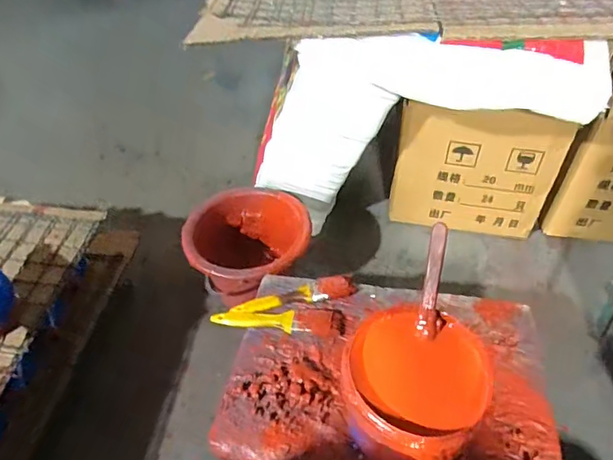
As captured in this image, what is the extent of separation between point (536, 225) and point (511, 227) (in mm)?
66

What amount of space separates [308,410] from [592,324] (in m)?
0.58

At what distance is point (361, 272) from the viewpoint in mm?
920

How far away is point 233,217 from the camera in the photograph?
890 mm

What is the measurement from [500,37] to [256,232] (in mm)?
521

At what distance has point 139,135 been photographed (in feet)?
7.02

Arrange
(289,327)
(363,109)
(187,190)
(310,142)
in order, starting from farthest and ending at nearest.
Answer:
(187,190), (310,142), (363,109), (289,327)

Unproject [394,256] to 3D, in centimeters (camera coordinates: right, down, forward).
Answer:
(17.8, 5.3, 95.8)

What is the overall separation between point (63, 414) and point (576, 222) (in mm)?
964

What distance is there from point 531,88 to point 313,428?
527 millimetres

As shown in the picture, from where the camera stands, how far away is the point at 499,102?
0.67 m

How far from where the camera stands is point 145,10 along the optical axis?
202.7 cm

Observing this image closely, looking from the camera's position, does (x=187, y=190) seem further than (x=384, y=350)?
Yes

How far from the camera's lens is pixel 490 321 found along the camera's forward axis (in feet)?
2.11

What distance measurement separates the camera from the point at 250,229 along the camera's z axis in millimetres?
911

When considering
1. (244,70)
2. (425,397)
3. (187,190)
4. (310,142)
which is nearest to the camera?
(425,397)

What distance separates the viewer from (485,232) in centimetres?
99.7

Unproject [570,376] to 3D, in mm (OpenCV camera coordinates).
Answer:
(417, 232, 752)

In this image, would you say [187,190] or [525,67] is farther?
[187,190]

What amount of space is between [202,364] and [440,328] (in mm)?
450

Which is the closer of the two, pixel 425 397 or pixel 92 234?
pixel 425 397

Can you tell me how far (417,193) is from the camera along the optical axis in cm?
96.9

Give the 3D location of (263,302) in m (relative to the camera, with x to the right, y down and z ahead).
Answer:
(-0.060, 0.102, 0.665)
